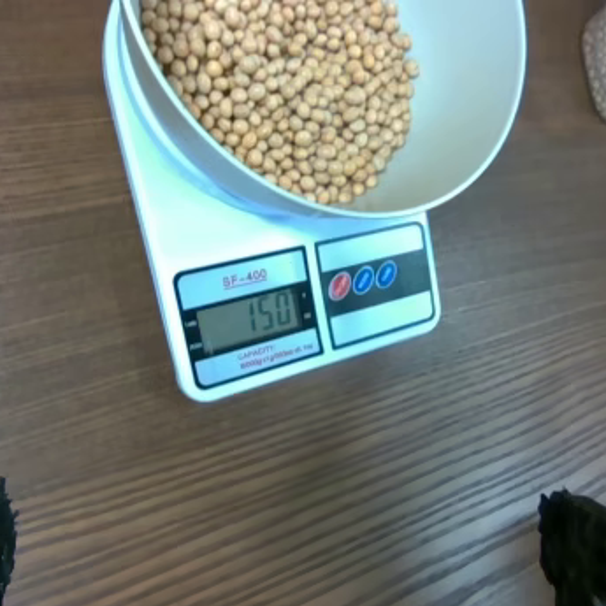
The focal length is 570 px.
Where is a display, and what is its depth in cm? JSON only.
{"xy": [245, 322], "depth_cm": 27.0}
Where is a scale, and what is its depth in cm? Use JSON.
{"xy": [292, 290], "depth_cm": 27.9}
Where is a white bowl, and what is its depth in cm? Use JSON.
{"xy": [468, 32], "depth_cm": 25.6}
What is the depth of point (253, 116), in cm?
23.3
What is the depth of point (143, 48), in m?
0.170
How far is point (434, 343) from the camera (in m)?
0.335
